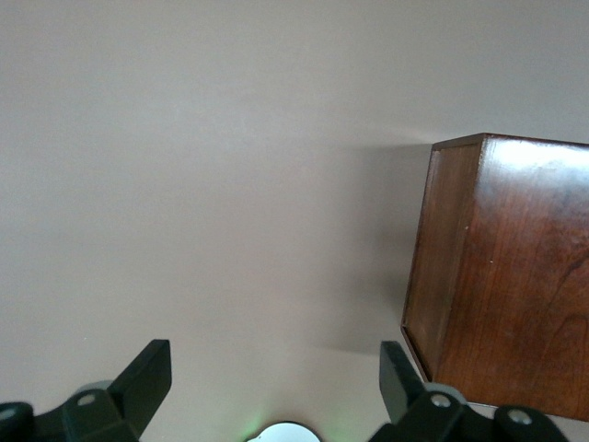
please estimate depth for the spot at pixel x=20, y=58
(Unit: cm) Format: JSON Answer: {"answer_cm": 65.9}
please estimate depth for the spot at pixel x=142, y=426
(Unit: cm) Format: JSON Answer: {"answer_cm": 12.8}
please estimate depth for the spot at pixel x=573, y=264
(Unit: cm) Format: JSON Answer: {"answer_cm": 42.7}
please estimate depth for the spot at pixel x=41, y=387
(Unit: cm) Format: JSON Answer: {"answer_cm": 76.7}
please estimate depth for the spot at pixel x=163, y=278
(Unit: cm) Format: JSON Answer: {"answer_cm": 70.4}
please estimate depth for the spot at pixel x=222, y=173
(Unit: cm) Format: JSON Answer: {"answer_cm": 66.1}
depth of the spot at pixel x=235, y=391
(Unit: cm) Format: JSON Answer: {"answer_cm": 73.1}
